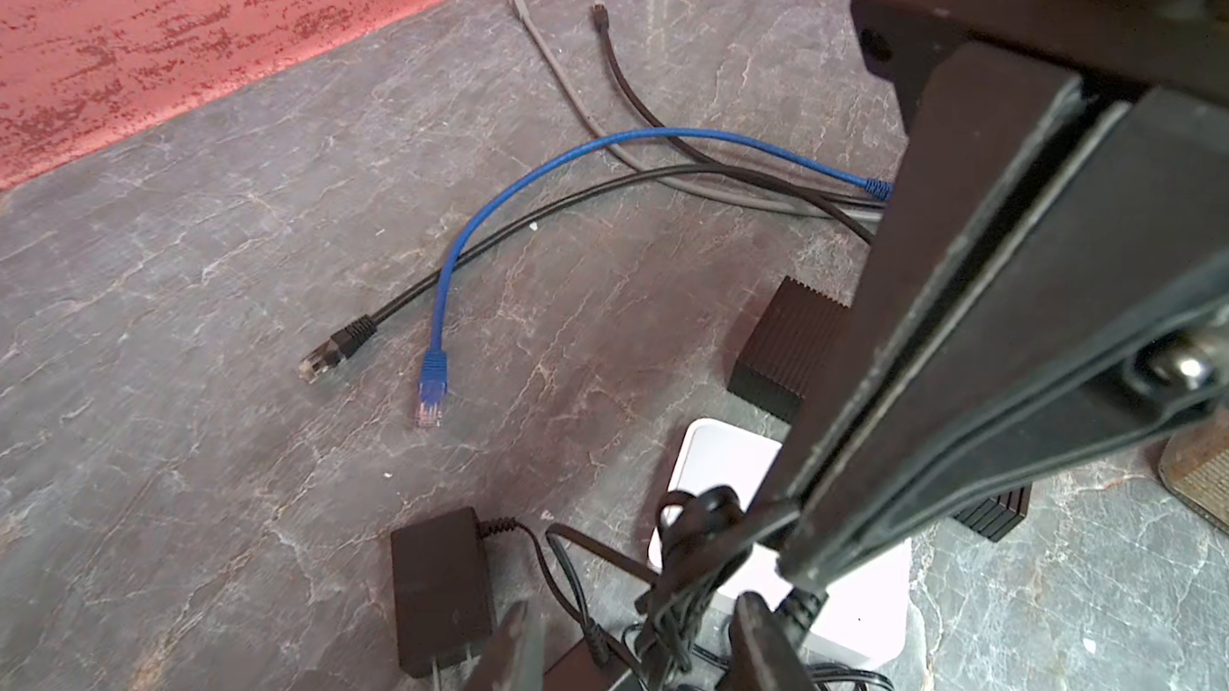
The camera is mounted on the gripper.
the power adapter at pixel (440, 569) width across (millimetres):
37
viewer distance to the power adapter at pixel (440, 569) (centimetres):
24.2
